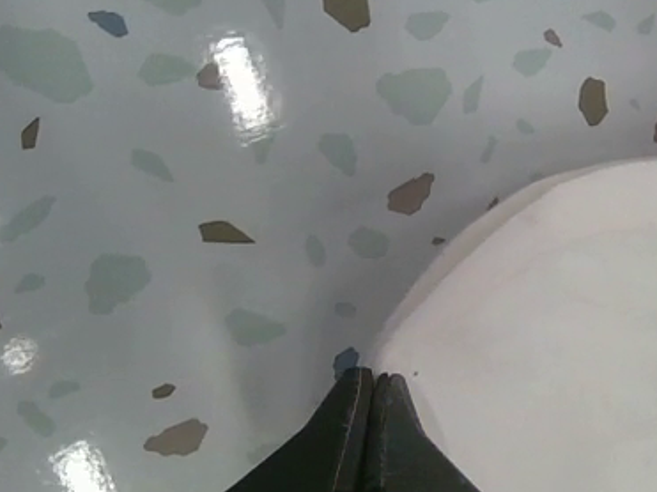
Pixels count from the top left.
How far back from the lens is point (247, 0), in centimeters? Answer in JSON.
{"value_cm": 23.6}
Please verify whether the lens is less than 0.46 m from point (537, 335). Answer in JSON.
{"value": true}
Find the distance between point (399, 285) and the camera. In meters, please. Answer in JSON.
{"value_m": 0.257}
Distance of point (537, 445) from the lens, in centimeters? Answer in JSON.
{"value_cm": 26.1}
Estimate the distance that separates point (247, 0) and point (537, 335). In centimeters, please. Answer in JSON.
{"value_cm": 15.3}
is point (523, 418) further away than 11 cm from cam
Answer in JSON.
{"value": true}
